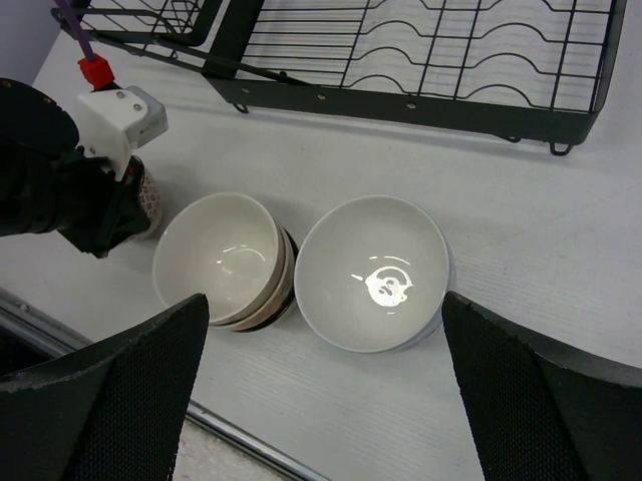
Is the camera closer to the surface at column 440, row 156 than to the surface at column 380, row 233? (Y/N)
N

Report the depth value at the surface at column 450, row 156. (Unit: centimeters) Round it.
40

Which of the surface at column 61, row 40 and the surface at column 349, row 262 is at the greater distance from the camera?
surface at column 61, row 40

